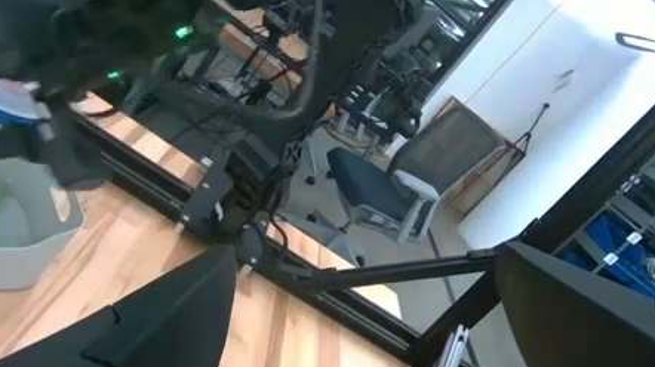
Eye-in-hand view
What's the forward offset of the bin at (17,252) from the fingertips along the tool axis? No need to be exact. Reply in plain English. The remaining forward travel before the fingers are even with the bin at (17,252) is 10 in.
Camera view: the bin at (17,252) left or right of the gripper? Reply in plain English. To center on the bin at (17,252), the arm must translate left.
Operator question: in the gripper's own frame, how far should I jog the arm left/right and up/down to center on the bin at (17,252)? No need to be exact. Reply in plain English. The in-plane displacement from the gripper axis to the bin at (17,252) amounts to 10 in left and 5 in down.
